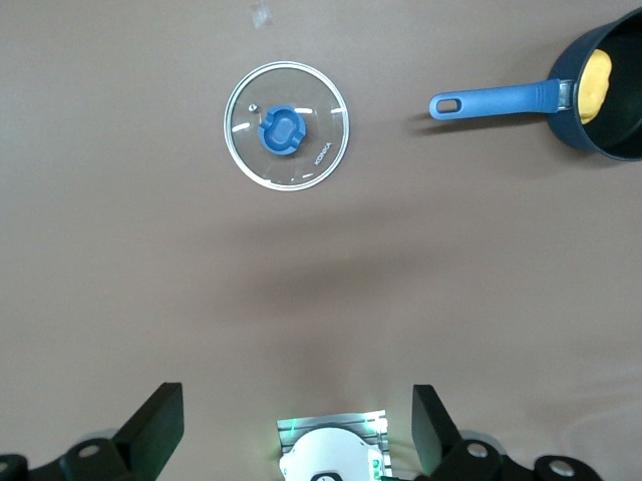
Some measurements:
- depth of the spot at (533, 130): 53.6 cm
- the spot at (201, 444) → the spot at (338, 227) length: 48.3 cm
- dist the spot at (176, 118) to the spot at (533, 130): 49.4 cm
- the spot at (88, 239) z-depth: 58.7 cm
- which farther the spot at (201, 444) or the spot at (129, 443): the spot at (201, 444)
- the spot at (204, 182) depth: 56.0 cm
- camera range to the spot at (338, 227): 58.1 cm
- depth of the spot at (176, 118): 53.2 cm
